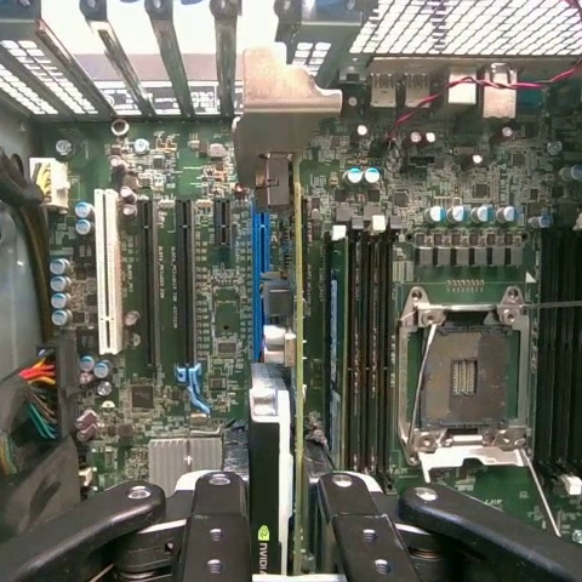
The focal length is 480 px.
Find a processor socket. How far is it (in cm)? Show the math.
Position in the image: (462, 377)
Edge pixels: (463, 304), (463, 460)
Apparent size = 460 - 304 = 156 px
Physical size: about 8.7 cm
Depth = focal length * physical size / apparent size = 480 * 8.7 / 156 = 26.8 cm
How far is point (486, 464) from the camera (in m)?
0.28
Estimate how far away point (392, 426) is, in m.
0.27
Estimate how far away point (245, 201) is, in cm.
26.1
